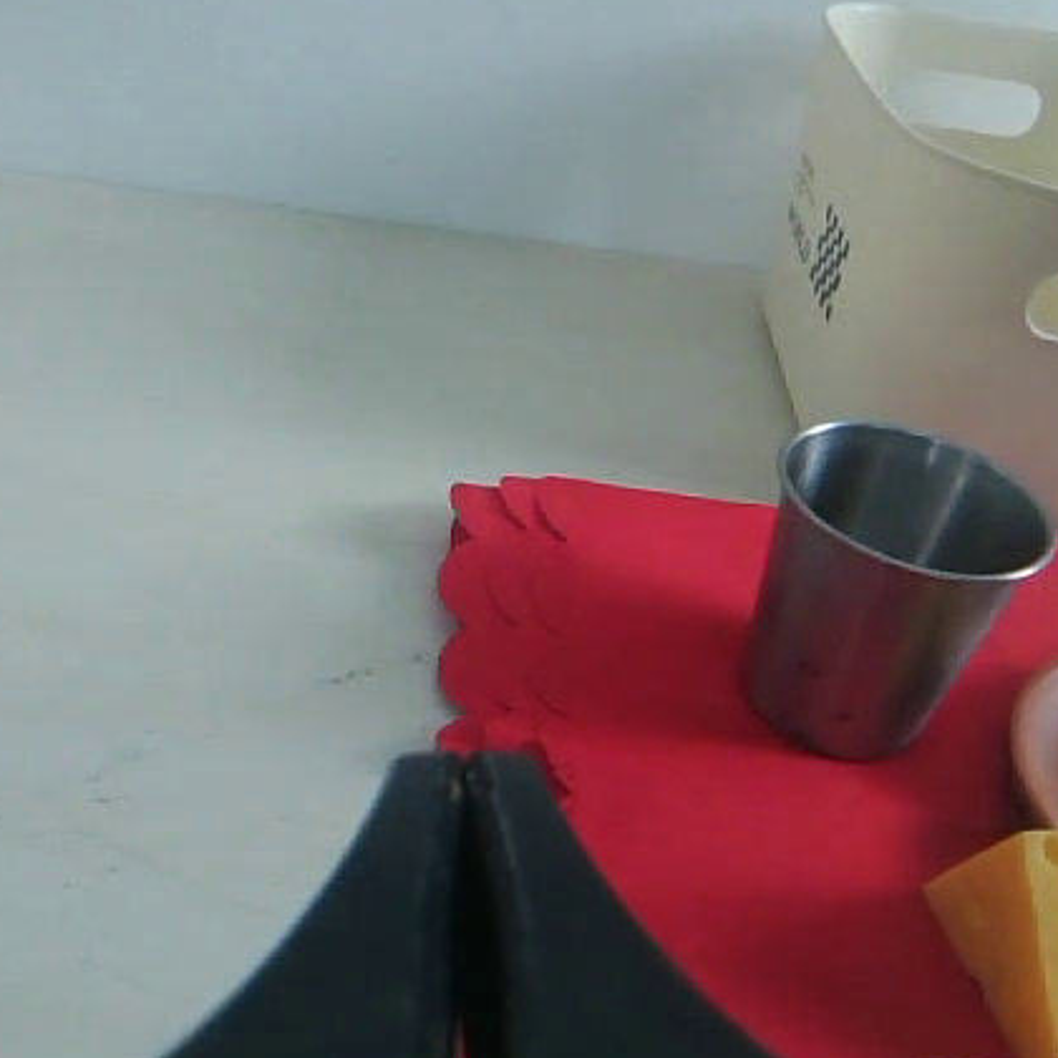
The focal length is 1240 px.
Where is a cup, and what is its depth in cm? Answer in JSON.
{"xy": [905, 537], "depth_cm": 36.9}
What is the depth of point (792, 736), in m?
0.36
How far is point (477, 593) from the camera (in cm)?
40.2
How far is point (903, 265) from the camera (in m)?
0.44
